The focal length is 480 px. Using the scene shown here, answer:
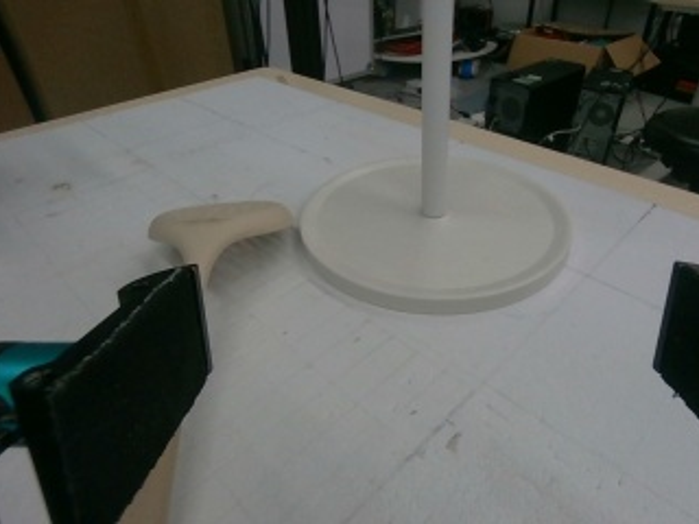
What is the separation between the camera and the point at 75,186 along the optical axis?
1.532 feet

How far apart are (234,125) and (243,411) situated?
1.359 ft

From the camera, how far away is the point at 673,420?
22.2 centimetres

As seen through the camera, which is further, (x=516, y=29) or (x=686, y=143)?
(x=516, y=29)

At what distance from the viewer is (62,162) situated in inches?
20.19

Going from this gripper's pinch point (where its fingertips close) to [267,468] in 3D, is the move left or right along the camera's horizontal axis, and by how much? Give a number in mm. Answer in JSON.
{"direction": "left", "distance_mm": 53}

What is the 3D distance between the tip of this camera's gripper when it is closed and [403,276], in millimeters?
197

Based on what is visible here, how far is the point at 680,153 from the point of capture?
98.2 cm

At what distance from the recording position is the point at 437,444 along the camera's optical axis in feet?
0.73

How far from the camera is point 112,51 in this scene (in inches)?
69.61

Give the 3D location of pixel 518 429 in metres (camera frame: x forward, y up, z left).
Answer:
(0.225, -0.081, -0.082)

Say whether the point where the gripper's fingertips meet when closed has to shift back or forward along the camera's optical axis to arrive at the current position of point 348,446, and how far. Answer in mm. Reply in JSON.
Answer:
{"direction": "forward", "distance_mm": 114}

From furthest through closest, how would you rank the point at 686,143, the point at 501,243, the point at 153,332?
the point at 686,143 → the point at 501,243 → the point at 153,332

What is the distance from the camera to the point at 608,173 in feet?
1.43

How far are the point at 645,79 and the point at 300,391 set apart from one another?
120.32 inches

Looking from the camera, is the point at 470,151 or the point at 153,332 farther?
the point at 470,151

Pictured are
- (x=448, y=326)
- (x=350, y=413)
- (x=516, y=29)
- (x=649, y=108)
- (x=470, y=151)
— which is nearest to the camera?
(x=350, y=413)

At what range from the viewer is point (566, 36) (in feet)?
8.26

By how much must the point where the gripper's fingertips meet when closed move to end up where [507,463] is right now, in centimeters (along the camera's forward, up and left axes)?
(10.0, -8.6, -5.6)

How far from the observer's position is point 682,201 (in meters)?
0.39

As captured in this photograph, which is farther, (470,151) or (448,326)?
(470,151)

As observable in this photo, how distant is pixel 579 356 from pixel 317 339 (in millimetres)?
150

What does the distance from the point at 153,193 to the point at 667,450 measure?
0.43 meters

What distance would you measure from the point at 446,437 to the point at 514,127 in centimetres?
164.9

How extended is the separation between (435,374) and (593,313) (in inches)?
4.40

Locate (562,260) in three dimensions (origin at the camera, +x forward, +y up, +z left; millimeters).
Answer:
(309, 1, -143)

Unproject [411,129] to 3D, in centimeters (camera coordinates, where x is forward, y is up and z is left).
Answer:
(54.0, 15.1, -7.2)
